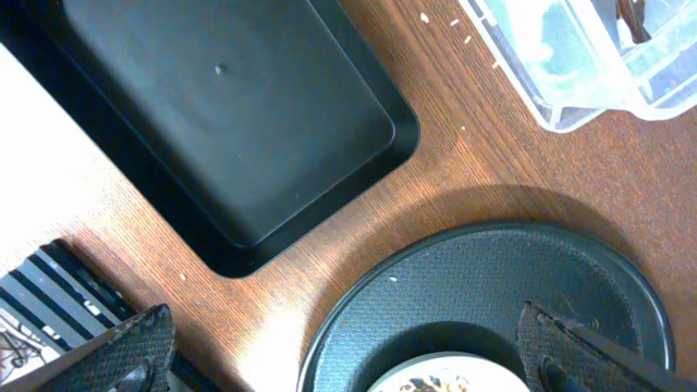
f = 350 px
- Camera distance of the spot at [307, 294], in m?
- About 0.320m.
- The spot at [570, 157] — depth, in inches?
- About 12.2in.
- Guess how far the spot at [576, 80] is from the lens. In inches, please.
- About 10.1in.
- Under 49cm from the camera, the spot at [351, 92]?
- Yes.
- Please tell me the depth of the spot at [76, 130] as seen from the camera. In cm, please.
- About 27.6cm.
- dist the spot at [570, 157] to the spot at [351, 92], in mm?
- About 202mm.
